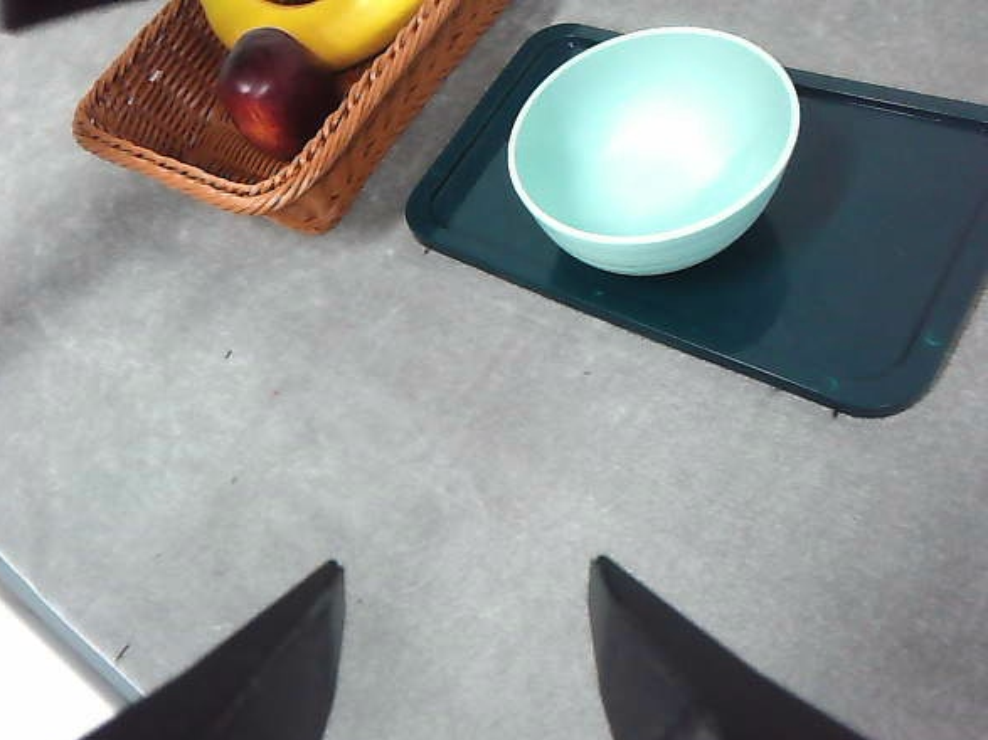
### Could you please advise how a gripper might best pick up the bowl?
Gently pinch it by the rim.

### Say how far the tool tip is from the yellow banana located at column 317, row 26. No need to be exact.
roughly 42cm

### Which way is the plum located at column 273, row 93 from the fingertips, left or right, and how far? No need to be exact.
Roughly 10cm left.

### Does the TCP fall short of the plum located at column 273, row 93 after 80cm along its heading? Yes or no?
No

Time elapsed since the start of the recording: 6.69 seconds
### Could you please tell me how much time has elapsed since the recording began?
6.69 seconds have elapsed since the recording began.

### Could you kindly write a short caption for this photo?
A mint-green bowl rests on a dark tray beside a wicker basket of fruit.

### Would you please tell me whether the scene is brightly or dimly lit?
The scene is brightly lit.

